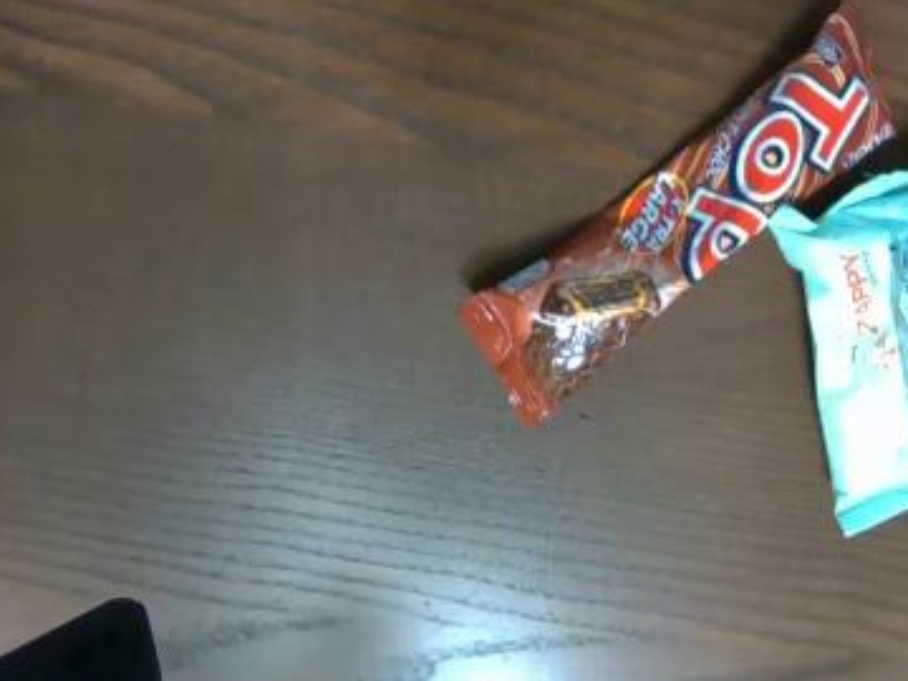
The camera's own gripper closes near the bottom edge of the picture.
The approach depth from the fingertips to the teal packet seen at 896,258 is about 19.6 centimetres.
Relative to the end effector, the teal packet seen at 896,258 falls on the right.
